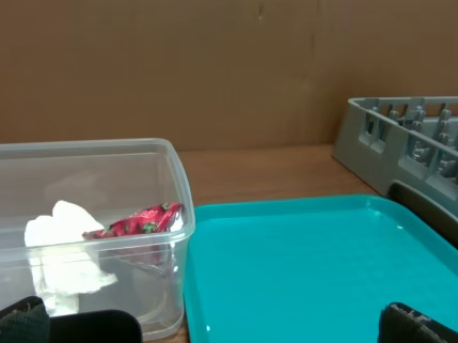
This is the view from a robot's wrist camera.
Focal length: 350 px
In this image, the white tissue sits on the gripper's left.
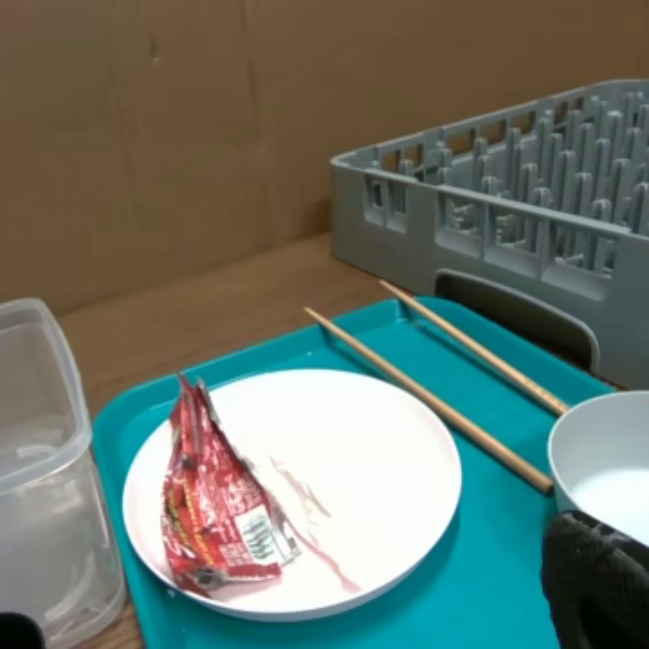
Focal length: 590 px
In this image, the white plate seen at (370, 438) sits on the gripper's right.
